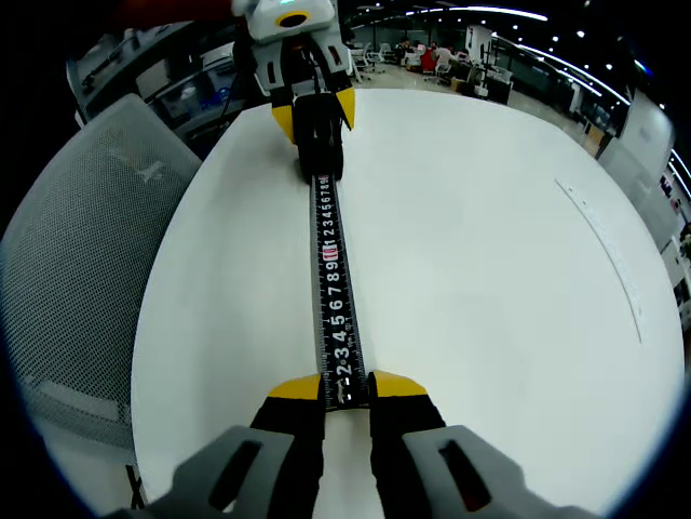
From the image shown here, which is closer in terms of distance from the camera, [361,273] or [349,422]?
[349,422]

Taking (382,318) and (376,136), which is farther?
(376,136)

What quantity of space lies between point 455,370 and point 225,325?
16.2 cm

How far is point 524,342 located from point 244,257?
23.4cm

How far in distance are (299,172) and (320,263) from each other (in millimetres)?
143

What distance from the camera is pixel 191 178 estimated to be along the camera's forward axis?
0.29 metres

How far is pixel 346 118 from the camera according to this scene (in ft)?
0.66

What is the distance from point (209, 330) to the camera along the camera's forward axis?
145 mm

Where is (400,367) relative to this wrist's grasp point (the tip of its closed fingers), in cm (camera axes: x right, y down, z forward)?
(2.7, -0.1, 0.3)

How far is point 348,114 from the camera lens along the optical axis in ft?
0.65

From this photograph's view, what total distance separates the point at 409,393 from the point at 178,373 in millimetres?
164

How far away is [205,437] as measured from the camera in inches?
3.95

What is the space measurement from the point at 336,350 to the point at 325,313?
0.95 inches

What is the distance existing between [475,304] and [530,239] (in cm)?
11.3

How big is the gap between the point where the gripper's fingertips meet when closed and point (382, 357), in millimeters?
19

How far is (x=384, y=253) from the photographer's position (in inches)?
6.89

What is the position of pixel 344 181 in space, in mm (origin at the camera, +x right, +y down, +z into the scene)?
(-4, -91, 229)

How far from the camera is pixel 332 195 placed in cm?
19.7

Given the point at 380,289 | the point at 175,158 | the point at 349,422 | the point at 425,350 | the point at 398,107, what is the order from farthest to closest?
the point at 398,107 > the point at 175,158 > the point at 380,289 > the point at 425,350 > the point at 349,422

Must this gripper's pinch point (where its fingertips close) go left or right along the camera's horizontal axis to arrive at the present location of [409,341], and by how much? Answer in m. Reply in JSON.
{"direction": "right", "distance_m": 0.035}

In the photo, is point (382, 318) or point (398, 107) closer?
point (382, 318)

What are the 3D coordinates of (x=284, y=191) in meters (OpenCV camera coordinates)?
(-0.068, -0.080, 0.225)

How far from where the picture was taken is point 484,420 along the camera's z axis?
10.2 centimetres

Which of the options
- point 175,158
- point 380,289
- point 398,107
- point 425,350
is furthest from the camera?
point 398,107

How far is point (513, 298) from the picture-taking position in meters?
0.15

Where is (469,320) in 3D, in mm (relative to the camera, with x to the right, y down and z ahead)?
(84, 37, 141)

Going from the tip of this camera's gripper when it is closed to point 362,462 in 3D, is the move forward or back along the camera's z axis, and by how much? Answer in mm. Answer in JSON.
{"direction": "back", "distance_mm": 29}
